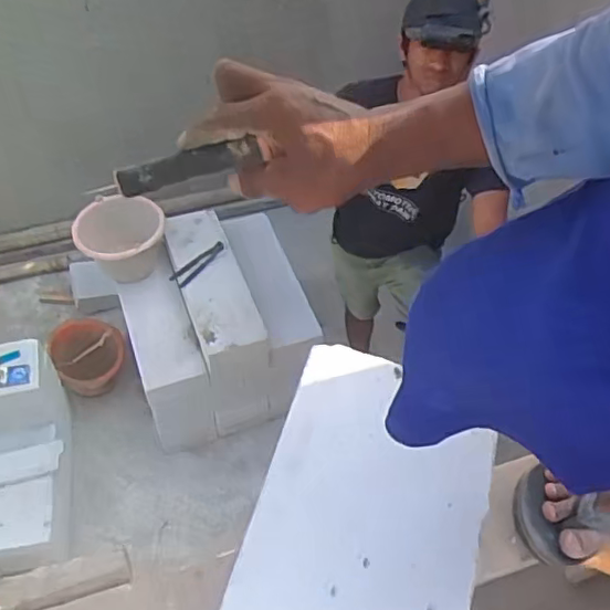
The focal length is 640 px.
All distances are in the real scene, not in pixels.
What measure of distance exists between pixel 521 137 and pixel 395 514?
0.332 metres

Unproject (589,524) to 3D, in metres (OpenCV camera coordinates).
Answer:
(0.278, 0.214, 0.624)

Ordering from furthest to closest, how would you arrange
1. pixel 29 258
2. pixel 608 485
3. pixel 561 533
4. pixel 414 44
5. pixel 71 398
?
pixel 29 258 → pixel 71 398 → pixel 414 44 → pixel 561 533 → pixel 608 485

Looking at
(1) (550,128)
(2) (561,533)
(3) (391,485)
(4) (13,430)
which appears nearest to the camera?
(1) (550,128)

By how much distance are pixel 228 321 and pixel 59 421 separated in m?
0.583

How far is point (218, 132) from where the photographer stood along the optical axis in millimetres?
392

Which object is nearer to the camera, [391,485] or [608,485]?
[608,485]

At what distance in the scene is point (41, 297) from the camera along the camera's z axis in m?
2.124

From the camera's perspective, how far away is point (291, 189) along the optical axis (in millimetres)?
406

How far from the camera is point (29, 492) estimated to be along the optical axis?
1.752 m

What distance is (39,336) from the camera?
2.109 meters

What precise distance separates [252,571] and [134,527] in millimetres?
1524

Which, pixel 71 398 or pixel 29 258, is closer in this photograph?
pixel 71 398

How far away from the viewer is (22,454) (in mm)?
1763

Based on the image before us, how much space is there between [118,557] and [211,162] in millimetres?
371

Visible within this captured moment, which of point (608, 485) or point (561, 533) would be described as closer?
point (608, 485)

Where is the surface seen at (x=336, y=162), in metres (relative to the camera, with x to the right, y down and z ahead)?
(0.019, -0.086, 0.389)

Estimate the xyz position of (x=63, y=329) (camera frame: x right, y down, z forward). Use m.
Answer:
(-0.804, 0.083, 2.127)

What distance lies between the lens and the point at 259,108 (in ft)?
1.228

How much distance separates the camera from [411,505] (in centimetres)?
55.3

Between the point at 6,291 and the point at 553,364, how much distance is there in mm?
2096

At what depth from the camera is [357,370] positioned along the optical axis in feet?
2.020

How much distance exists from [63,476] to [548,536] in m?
1.521
